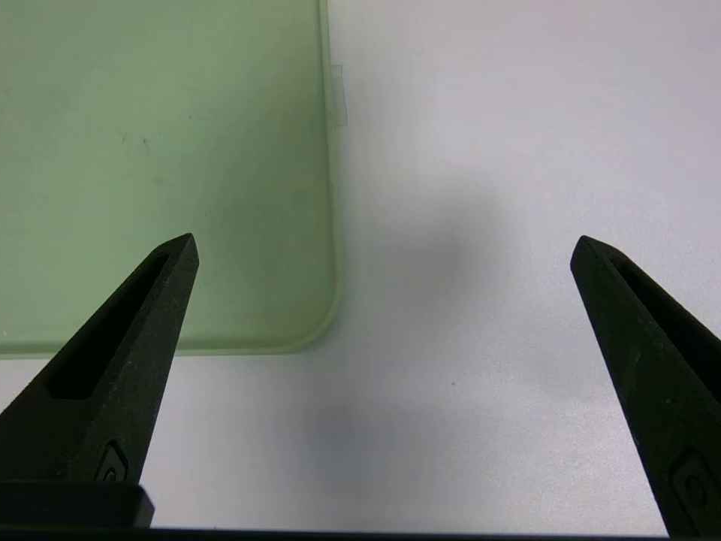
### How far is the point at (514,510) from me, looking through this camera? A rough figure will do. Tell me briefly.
Depth: 224 mm.

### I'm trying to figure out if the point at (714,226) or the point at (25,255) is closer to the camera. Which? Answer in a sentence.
The point at (714,226) is closest.

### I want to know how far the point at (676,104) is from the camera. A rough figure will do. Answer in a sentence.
It's roughly 213 mm from the lens.

